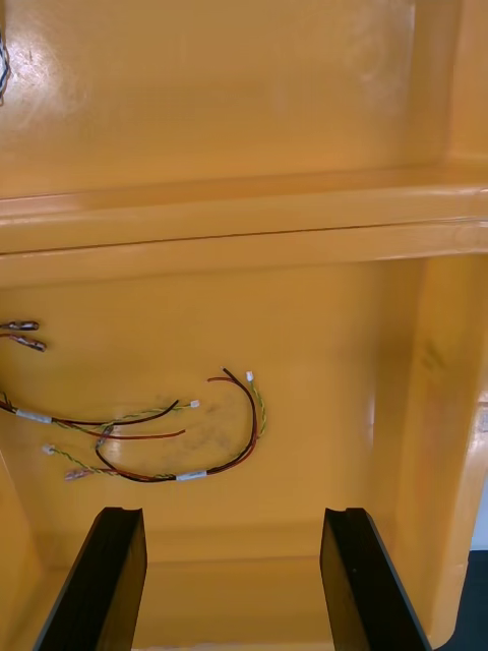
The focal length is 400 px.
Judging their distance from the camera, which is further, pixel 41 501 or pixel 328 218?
pixel 41 501

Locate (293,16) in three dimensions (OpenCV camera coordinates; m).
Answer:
(0.028, -0.151, 0.194)

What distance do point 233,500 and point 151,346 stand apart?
14.4cm

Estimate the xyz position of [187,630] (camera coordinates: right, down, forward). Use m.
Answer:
(-0.036, 0.229, 0.298)

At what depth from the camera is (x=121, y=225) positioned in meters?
0.17

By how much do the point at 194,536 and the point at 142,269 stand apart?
0.25 metres

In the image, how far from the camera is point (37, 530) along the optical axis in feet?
1.07

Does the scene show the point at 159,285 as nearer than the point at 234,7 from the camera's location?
No

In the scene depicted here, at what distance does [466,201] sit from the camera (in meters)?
0.17

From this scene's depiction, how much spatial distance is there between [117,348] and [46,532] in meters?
0.19

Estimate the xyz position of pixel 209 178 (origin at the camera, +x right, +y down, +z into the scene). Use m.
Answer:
(-0.014, -0.081, 0.222)

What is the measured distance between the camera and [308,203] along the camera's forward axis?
16.7 centimetres

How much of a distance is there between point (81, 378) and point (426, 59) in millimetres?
272

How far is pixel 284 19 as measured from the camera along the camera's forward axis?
19.4 centimetres

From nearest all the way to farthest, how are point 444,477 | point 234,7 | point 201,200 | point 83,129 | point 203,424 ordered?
point 201,200 → point 234,7 → point 83,129 → point 444,477 → point 203,424

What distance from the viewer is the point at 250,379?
0.27m

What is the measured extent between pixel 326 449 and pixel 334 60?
0.24 meters

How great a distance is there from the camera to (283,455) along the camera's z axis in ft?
0.97

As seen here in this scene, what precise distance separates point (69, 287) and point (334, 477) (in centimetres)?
23.4

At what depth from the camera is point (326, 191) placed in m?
0.17

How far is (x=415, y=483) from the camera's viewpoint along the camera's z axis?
0.28 meters

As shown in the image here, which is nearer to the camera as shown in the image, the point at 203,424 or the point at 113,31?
the point at 113,31

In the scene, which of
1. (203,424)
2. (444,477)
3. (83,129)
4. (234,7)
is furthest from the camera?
(203,424)
